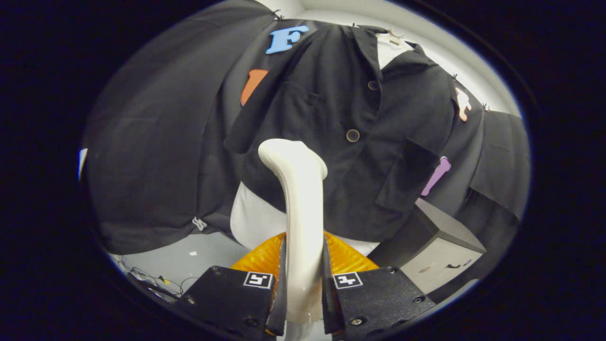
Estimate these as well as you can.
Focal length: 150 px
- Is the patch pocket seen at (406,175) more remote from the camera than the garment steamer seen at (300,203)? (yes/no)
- yes
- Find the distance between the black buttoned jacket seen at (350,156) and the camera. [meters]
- Roughly 0.239 m from the viewpoint.
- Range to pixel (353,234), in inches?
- 10.1 in or so.
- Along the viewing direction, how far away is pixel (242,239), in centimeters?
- It's 29.6 cm away.
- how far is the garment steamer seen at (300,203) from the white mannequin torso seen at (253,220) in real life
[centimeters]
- Roughly 19.8 cm.
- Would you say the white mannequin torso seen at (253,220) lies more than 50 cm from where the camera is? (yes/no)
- no
